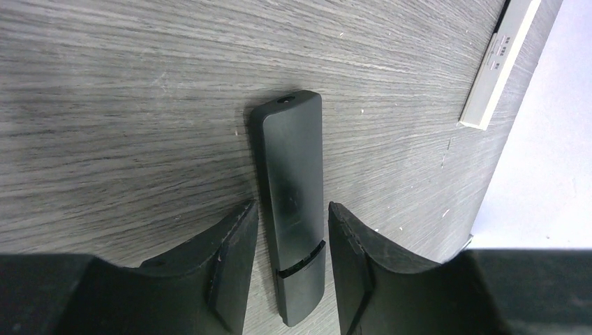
how far is the dark remote control @ (x=293, y=174) in front of gripper along the direction its pointing roughly 0.009 m
Left/right offset of the dark remote control @ (x=293, y=174) with respect to the end effector? right 0.002 m
